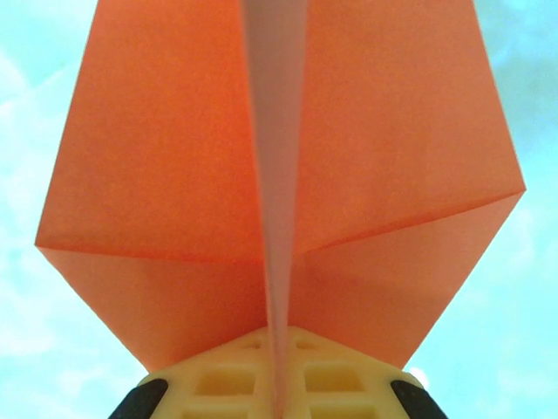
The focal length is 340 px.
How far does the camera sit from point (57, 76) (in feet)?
0.438

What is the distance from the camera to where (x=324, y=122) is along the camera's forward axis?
3.20 inches

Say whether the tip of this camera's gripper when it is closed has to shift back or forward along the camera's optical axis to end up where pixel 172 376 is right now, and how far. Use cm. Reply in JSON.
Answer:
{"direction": "back", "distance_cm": 2.9}

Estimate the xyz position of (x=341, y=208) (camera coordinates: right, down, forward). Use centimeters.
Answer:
(1.4, -0.1, 8.0)

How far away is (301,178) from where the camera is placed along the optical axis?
80 mm

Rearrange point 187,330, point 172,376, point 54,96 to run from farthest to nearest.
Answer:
point 54,96 → point 187,330 → point 172,376

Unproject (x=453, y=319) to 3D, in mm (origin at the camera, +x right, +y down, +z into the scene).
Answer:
(72, 44, 140)

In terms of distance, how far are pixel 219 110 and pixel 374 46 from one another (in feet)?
0.137

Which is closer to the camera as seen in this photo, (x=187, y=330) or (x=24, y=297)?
(x=187, y=330)

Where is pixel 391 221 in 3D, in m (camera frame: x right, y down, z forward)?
(0.026, 0.002, 0.080)

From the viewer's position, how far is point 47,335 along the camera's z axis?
0.156 m

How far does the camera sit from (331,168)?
0.264 feet

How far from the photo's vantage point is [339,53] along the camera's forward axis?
84mm

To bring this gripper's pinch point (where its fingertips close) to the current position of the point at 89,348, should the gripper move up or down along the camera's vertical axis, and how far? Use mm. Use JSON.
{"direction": "down", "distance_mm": 27}

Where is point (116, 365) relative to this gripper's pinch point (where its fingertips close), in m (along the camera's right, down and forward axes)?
(-0.076, 0.035, 0.063)

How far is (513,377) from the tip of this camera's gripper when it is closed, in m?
0.115

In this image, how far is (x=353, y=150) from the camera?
0.266 feet

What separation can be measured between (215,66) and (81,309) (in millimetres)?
130

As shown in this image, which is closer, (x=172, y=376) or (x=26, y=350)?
(x=172, y=376)

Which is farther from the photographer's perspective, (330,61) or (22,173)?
(22,173)

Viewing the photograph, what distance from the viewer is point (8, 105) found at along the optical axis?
137 mm

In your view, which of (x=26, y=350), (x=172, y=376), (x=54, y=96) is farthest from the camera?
(x=26, y=350)

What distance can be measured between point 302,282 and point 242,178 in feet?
0.092

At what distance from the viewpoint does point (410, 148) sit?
82 millimetres

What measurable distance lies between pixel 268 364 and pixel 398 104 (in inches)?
2.61

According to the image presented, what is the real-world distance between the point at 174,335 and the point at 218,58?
0.222 ft

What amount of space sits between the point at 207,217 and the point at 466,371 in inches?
5.27
